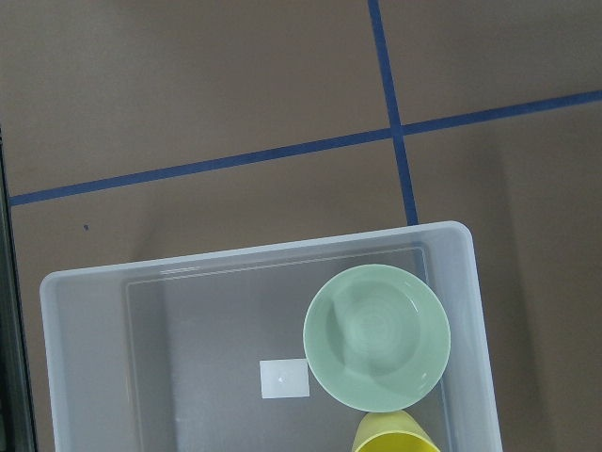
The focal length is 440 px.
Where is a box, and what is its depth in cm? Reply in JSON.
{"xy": [86, 358], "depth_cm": 42.3}
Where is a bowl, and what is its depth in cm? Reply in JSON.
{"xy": [376, 337], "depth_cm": 40.1}
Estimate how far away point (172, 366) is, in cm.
42.1
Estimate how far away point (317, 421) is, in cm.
40.4
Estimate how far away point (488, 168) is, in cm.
40.4
